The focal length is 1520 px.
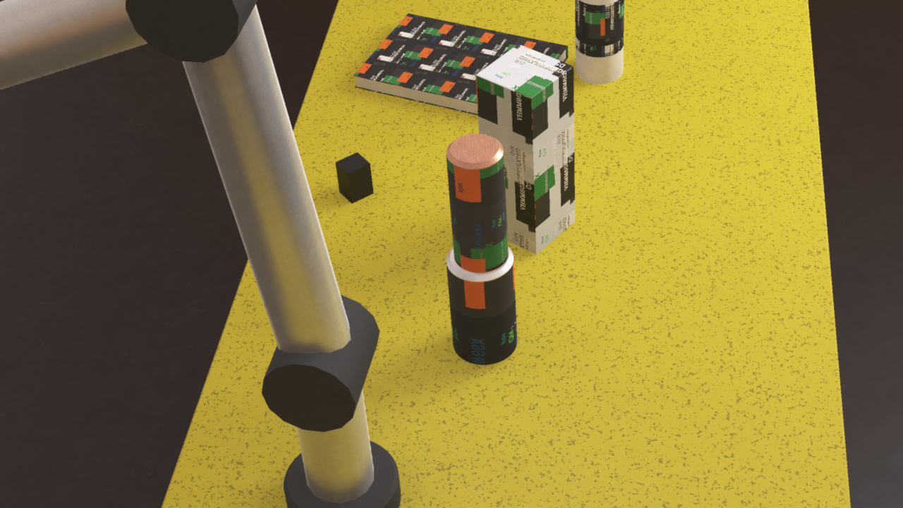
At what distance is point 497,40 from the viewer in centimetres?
196.3

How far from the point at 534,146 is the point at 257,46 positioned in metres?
0.538

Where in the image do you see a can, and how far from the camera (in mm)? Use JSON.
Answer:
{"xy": [477, 202], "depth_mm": 1405}

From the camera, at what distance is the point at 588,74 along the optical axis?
1.903 metres

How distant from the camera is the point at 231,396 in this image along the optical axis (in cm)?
153.3

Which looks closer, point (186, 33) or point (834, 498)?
point (186, 33)

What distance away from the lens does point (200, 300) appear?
2841 millimetres

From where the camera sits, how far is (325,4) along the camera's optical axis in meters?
3.611

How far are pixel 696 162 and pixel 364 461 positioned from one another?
24.61 inches

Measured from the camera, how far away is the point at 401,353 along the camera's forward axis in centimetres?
156.5

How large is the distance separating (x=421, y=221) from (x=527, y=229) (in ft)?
0.447

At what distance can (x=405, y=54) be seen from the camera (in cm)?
195.1

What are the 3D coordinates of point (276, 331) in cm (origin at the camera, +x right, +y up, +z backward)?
(-14.3, -6.4, -125.0)

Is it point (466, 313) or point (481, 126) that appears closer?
point (466, 313)

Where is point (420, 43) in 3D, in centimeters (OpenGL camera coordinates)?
(-4.1, 27.2, -196.9)

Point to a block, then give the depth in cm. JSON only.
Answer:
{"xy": [354, 178], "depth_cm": 173.7}

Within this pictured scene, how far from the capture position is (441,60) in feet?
6.353

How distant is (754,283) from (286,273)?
61.4 centimetres

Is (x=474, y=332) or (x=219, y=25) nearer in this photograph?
(x=219, y=25)
